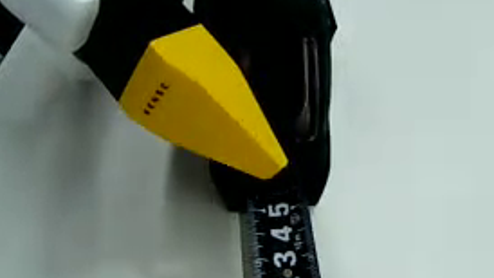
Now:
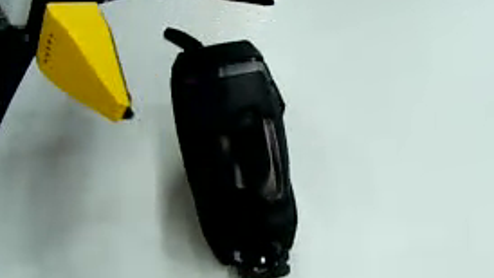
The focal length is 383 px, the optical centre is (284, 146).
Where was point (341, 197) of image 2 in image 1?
[390, 153]
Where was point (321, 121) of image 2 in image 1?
[379, 59]
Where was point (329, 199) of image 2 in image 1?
[375, 152]
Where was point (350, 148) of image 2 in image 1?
[409, 96]
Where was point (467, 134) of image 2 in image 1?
out of view
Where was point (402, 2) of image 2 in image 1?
out of view
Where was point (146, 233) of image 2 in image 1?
[153, 163]
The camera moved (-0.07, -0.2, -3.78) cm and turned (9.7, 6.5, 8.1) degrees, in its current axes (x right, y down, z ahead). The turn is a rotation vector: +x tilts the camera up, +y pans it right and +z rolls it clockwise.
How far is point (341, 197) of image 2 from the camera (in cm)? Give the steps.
Same point in image 1: (390, 153)
Lens distortion: small
Without the rotation = (390, 153) rotated by (-9.7, -6.5, -8.1) degrees = (350, 206)
Parallax in x = 350 - 341 = 9 px, too small to triangulate
Depth ~ 20.9 cm
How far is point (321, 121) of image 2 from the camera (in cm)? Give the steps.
Same point in image 1: (379, 59)
Lens distortion: small
Without the rotation = (379, 59) rotated by (-9.7, -6.5, -8.1) degrees = (324, 117)
Parallax in y = 117 - 121 = -4 px, too small to triangulate
Depth ~ 25.5 cm
